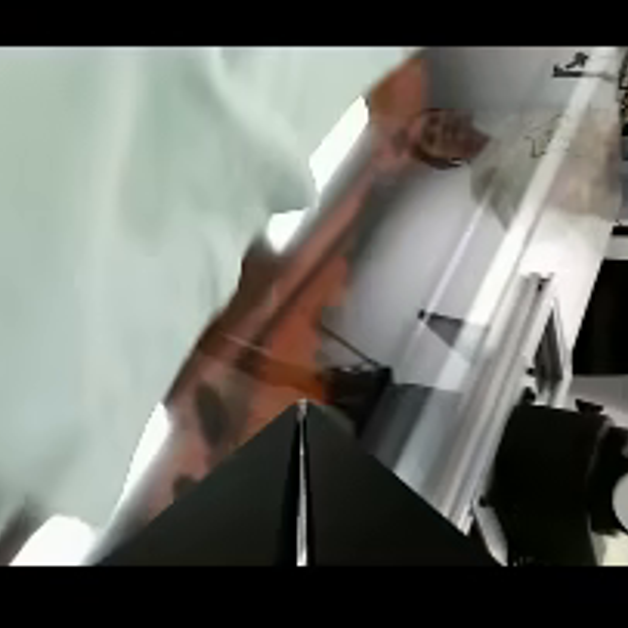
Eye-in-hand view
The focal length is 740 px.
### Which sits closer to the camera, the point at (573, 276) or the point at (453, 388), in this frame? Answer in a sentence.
The point at (453, 388) is the nearer one.

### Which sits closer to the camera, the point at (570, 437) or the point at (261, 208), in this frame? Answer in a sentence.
The point at (261, 208) is the nearer one.

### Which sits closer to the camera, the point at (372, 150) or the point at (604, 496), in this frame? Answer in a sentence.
The point at (372, 150) is the nearer one.

